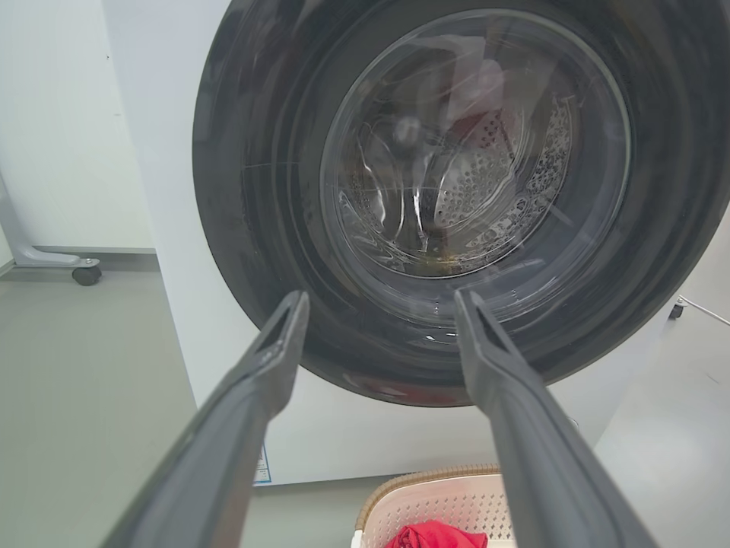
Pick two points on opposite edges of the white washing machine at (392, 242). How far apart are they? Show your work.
True size ≈ 56.1 cm
Endpoints: (156, 242), (707, 242)
Size in the image = 707 - 156 = 551 px
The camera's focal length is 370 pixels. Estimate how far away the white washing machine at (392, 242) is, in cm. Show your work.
Depth = focal length * true size / size in the image = 370 * 56.1 / 551 = 37.7 cm
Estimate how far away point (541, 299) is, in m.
0.432
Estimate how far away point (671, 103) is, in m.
0.308
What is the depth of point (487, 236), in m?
0.431
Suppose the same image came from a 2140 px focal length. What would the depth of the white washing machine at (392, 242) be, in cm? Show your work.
Depth = focal length * true size / size in the image = 2140 * 56.1 / 551 = 217.9 cm
